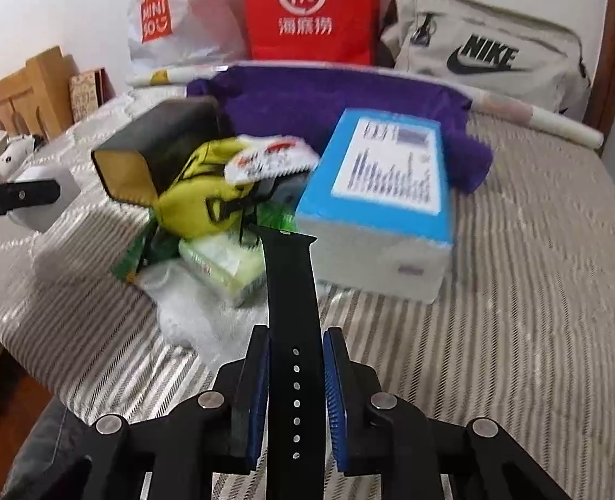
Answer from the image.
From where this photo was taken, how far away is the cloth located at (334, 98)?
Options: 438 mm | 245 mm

438 mm

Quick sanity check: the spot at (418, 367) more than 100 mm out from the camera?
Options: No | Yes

Yes

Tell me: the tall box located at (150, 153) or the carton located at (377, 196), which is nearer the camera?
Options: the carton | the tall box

the carton

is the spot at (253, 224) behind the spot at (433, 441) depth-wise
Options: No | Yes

Yes

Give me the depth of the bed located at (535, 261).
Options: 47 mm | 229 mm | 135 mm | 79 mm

229 mm

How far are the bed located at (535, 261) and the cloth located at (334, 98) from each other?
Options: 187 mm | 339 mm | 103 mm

339 mm

